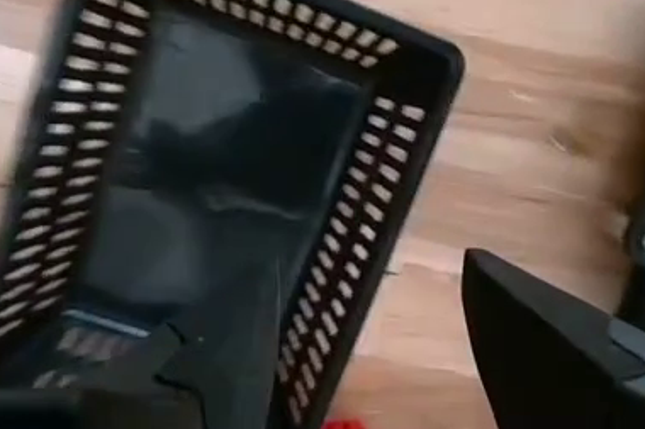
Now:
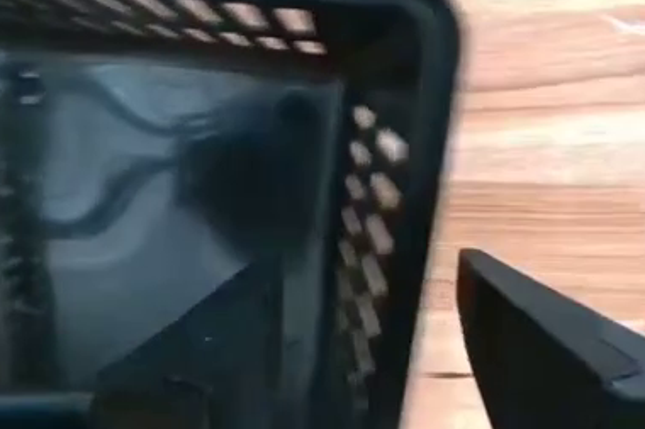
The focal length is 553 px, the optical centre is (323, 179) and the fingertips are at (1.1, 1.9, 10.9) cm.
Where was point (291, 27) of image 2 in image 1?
[378, 49]
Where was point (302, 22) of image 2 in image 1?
[388, 49]
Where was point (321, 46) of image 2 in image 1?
[374, 62]
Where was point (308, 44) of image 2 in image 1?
[369, 59]
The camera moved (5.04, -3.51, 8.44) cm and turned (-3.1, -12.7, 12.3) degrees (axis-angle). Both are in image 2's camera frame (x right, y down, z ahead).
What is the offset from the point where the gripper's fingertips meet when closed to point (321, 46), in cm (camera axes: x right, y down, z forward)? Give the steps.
Same point in image 1: (374, 62)
Lens distortion: small
Without the rotation = (374, 62) rotated by (3.1, 12.7, -12.3) degrees = (471, 3)
Shift in x = 471 - 321 = 150 px
Pixels from centre = 471 - 323 = 148 px
Depth = (focal length × move right - pixels from centre × move ahead) / shift = (553 × 5.04 - 148 × 8.44) / 150 = (2787.12 - 1249.12) / 150 = 1538 / 150 = 10.3 cm
Right of the camera = (x - centre x) × depth / focal length = (321 - 323) × 10.3 / 553 = 0.0 cm
Down from the camera = (y - centre y) × depth / focal length = (46 - 179) × 10.3 / 553 = -2.5 cm
Offset = (right, down, depth) - fingertips = (0.0, -2.5, 10.3) - (1.1, 1.9, 10.9) = (-1.1, -4.4, -0.6) cm
Would closing now pinch that exact spot? no
